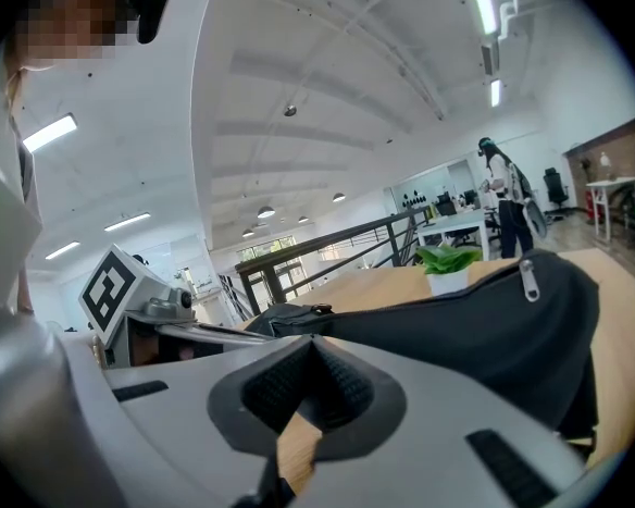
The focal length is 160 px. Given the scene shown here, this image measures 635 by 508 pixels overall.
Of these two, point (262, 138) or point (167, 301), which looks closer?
point (167, 301)

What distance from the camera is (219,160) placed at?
331.4 centimetres

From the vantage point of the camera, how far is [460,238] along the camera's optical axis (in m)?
2.493

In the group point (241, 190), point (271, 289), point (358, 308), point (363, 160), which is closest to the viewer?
point (358, 308)

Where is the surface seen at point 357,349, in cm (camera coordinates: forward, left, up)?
(8.7, -2.4, -5.6)

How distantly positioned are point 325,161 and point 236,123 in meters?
3.294

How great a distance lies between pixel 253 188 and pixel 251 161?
1.383 m

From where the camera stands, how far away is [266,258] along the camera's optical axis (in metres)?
0.881

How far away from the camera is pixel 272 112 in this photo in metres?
2.616

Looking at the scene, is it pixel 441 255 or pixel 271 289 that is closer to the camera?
pixel 441 255

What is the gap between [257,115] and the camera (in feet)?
8.386

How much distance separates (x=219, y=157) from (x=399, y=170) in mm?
5621

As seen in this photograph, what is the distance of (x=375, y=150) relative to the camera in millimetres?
5348

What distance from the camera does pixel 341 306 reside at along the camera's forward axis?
1.858 ft

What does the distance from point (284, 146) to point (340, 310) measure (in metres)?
4.523

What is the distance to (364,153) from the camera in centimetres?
543.3

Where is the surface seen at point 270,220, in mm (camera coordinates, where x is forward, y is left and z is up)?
(6748, 2002, 1442)
